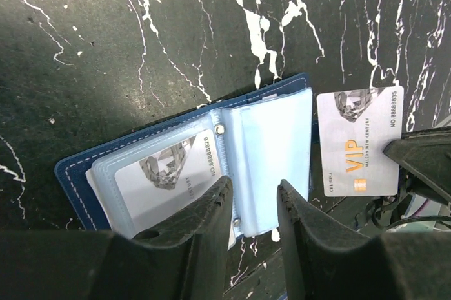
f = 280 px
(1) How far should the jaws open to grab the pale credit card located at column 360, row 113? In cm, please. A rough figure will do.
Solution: 5 centimeters
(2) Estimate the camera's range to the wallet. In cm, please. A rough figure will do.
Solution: 13 centimeters
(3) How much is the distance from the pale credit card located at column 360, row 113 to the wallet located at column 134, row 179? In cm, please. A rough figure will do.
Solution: 14 centimeters
